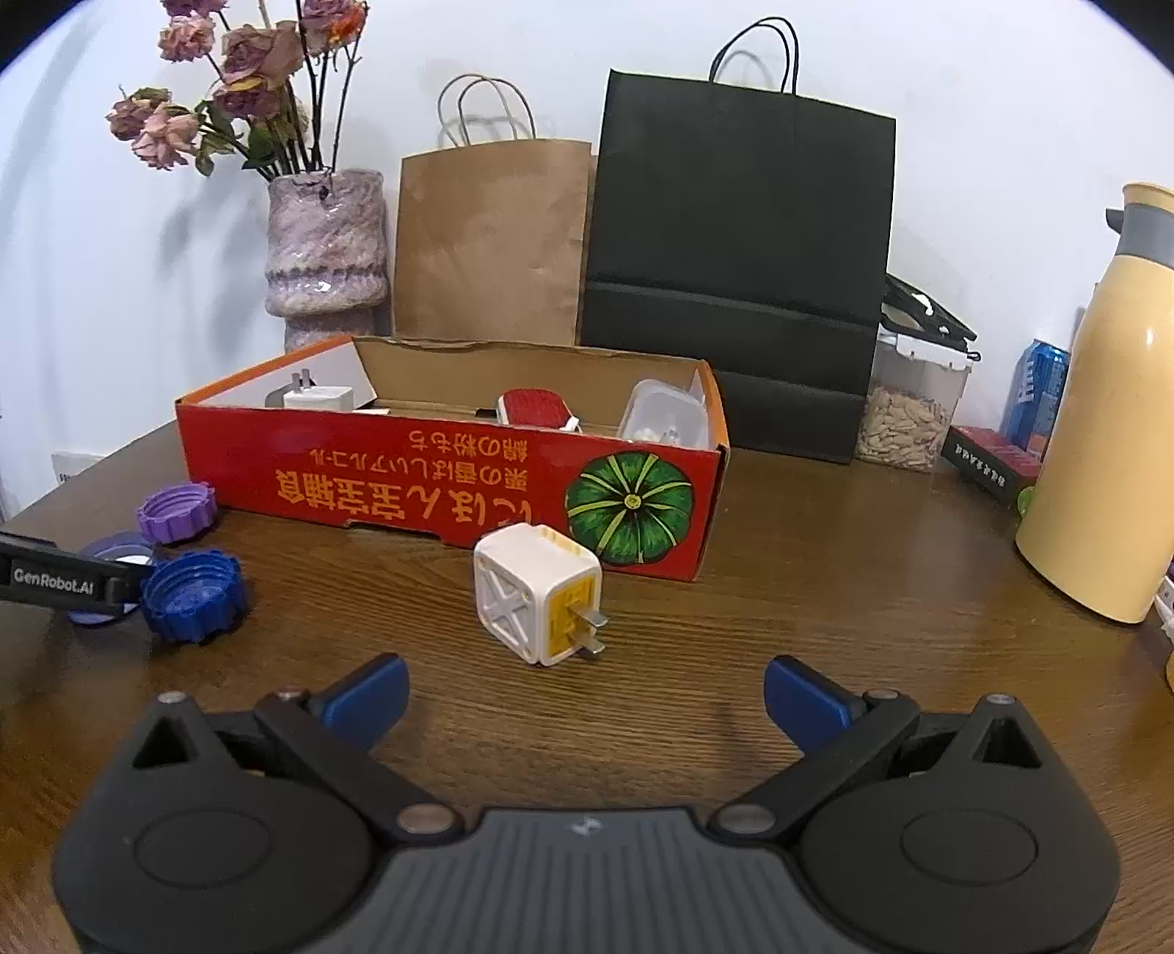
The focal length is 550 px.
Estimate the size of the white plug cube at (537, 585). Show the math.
Physical size ≈ 5.6 cm
Edge pixels: (532, 526), (546, 667)
Apparent size = sqrt((546 - 532)^2 + (667 - 526)^2) = 142 px
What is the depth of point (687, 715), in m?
0.192
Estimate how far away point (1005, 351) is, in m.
0.476
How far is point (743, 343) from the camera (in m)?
0.423
